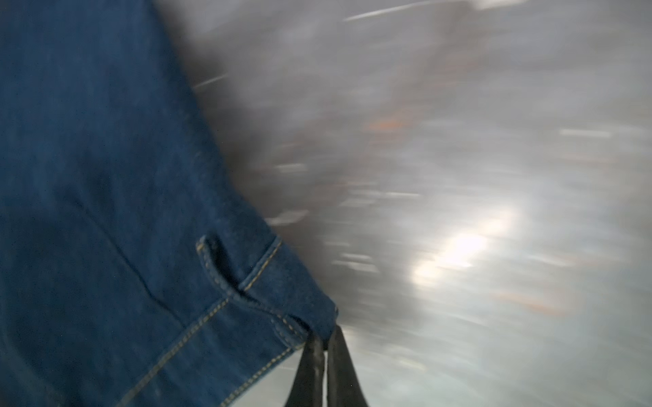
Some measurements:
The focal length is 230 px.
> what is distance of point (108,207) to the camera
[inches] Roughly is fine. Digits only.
4
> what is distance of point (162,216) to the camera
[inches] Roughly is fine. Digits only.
4
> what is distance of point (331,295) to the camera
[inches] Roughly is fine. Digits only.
4
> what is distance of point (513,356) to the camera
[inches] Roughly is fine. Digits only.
4
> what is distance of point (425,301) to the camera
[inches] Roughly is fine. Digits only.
4
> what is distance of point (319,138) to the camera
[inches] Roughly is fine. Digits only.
4
